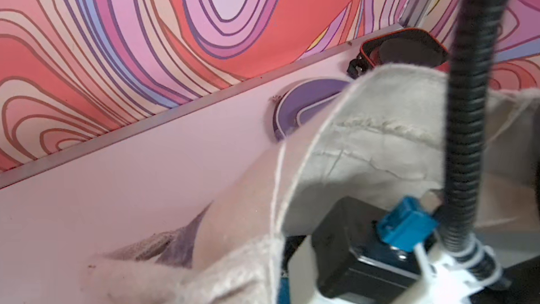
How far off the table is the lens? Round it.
0.42 m
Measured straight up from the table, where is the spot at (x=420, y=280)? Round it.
0.30 m
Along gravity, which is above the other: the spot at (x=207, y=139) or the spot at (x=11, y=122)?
The spot at (x=11, y=122)
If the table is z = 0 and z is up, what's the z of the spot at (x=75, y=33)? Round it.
0.13 m
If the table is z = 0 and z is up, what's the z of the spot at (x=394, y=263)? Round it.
0.30 m
